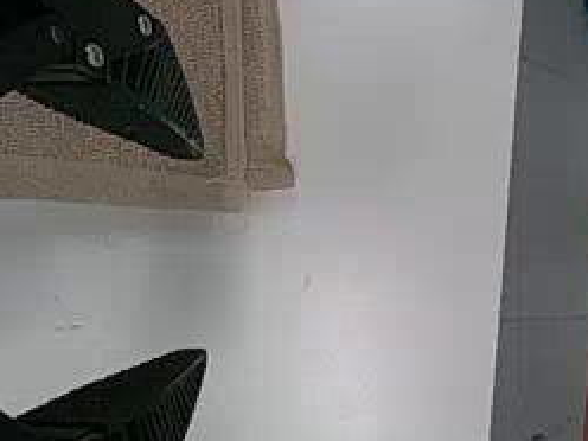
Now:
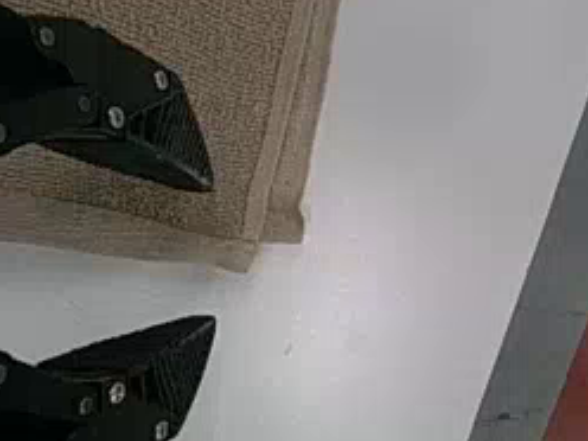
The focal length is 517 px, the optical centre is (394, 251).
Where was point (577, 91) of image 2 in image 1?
[509, 30]
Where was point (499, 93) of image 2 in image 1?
[441, 36]
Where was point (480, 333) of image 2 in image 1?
[480, 260]
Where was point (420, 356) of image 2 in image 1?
[430, 285]
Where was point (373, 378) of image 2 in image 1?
[391, 308]
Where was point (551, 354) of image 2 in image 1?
[566, 363]
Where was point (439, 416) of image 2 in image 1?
[462, 347]
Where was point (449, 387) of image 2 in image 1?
[464, 317]
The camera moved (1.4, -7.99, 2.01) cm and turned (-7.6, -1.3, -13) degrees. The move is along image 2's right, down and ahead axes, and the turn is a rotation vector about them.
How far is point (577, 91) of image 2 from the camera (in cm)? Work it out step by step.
In image 1: (509, 30)
Lens distortion: small
Without the rotation = (509, 30) rotated by (7.6, 1.3, 13) degrees = (588, -21)
Disparity in y = -21 − 91 = -112 px
Pixels from centre = -21 − 251 = -272 px
Depth = (focal length × move down − pixels from centre × move ahead) / disparity = (517 × (-7.99) − (-272) × 2.01) / (-112) = (-4130.83 − (-546.72)) / (-112) = -3584.11 / (-112) = 32.0 cm
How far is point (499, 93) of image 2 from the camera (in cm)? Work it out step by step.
In image 1: (441, 36)
Lens distortion: small
Without the rotation = (441, 36) rotated by (7.6, 1.3, 13) degrees = (515, -31)
Disparity in y = -31 − 93 = -124 px
Pixels from centre = -31 − 251 = -282 px
Depth = (focal length × move down − pixels from centre × move ahead) / disparity = (517 × (-7.99) − (-282) × 2.01) / (-124) = (-4130.83 − (-566.82)) / (-124) = -3564.01 / (-124) = 28.7 cm
